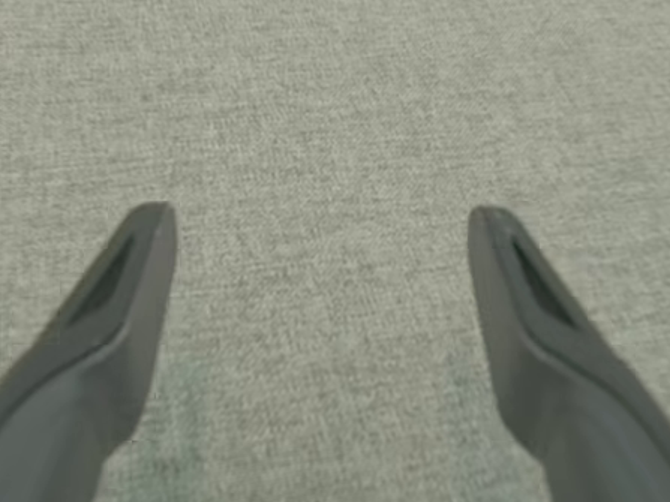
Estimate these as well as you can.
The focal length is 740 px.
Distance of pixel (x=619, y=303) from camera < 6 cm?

no

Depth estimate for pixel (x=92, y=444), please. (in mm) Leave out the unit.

75

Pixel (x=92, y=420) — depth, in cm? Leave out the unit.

8

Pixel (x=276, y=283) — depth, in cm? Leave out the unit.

14

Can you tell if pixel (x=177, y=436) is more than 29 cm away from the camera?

no

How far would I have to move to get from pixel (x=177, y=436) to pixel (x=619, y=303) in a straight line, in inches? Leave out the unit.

3

